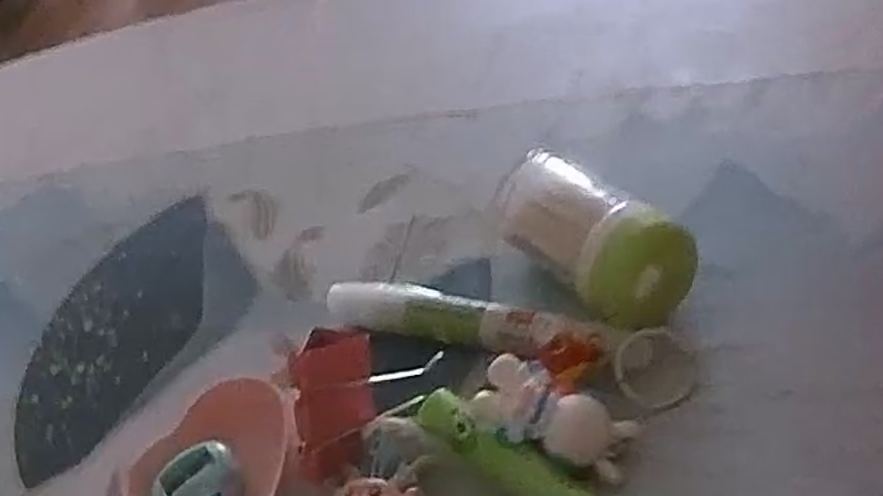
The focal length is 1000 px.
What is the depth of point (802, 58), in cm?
47.8
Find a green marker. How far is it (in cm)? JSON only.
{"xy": [520, 468], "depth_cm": 31.9}
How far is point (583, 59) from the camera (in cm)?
51.7
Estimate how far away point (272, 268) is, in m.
0.449
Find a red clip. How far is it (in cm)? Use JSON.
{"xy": [332, 395], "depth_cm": 33.5}
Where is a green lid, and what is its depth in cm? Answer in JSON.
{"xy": [644, 264], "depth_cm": 35.0}
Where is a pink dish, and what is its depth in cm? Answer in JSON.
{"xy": [228, 428], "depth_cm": 36.0}
